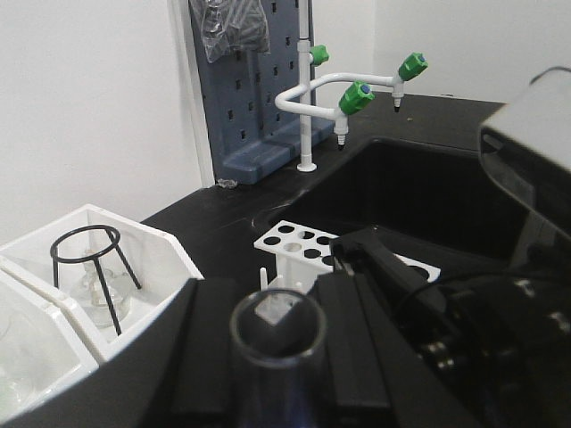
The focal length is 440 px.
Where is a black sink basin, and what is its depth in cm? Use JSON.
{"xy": [429, 193], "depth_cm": 104.1}
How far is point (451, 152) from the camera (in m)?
1.000
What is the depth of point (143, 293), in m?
0.639
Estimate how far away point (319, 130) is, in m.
1.096
